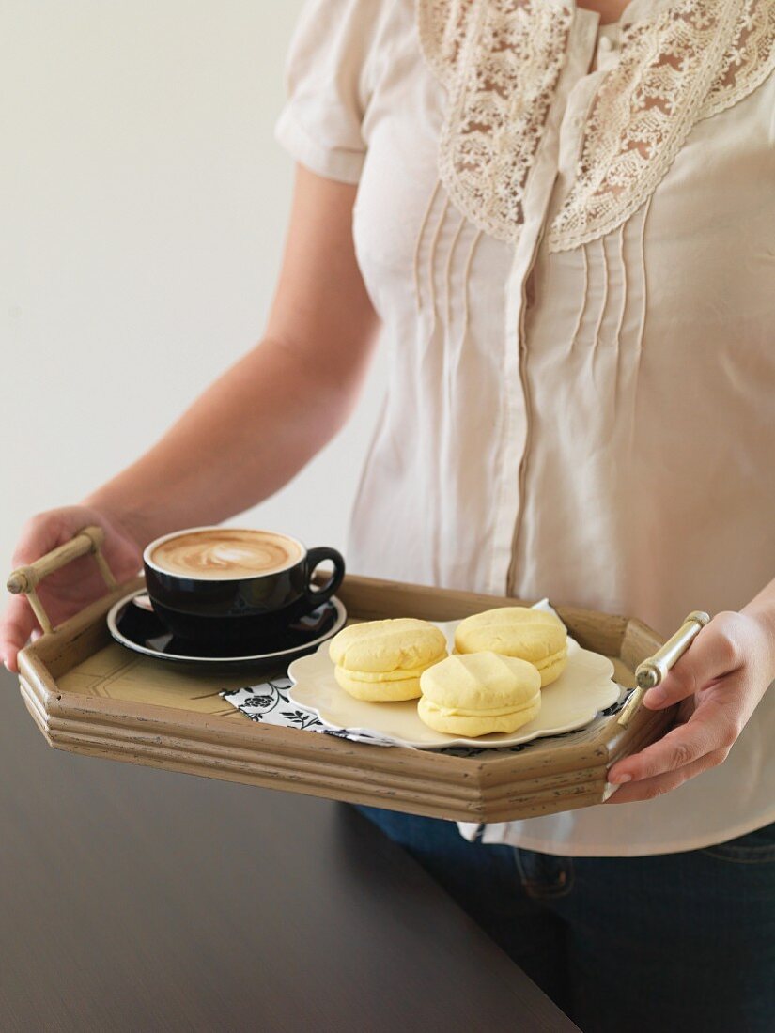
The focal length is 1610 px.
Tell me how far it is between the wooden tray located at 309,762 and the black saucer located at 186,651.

Around 187 mm.

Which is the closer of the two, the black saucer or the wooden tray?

The wooden tray, I think.

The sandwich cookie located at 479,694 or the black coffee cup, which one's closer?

the sandwich cookie

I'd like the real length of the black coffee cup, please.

It's about 135 mm long.

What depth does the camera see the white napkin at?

That's 980 mm.

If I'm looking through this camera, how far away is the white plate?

It's about 985 mm away.

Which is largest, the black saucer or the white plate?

Probably the white plate.

